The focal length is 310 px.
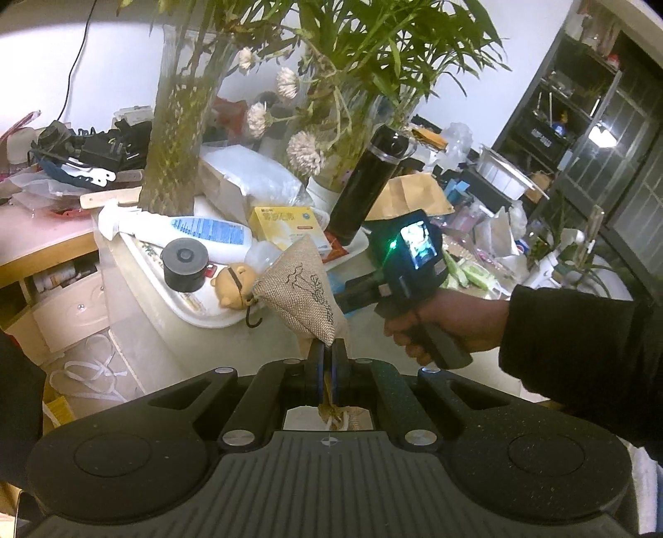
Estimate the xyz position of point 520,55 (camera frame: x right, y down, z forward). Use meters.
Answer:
(0.953, -1.100, 0.991)

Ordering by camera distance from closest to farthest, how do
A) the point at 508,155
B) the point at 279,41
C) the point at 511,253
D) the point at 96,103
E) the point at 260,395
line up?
the point at 260,395 → the point at 279,41 → the point at 96,103 → the point at 511,253 → the point at 508,155

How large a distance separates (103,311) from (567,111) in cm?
199.9

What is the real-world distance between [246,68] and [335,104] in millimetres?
79

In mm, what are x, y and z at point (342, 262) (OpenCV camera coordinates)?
(23, -23, 518)

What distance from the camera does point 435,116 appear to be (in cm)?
139.4

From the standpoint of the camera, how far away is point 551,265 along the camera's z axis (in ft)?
2.08

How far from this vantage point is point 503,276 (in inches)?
32.01

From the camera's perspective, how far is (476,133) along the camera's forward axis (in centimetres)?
131.2

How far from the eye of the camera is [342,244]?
58.2 cm

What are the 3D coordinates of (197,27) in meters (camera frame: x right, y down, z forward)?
(-0.138, -0.262, 0.221)

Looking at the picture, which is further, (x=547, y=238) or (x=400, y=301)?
(x=547, y=238)

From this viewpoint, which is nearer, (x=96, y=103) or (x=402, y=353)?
(x=402, y=353)

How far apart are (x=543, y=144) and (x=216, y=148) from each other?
4.736ft

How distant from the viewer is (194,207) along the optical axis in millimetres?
465

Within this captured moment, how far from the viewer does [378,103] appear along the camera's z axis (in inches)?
25.09

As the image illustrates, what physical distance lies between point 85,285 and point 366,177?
1.953 ft

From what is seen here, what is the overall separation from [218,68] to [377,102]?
0.46 metres

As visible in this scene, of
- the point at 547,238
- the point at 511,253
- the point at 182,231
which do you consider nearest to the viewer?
the point at 182,231

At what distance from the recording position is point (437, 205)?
618mm

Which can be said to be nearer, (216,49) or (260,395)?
(260,395)

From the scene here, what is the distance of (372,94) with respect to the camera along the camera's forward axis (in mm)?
618

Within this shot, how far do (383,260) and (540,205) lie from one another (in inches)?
56.14
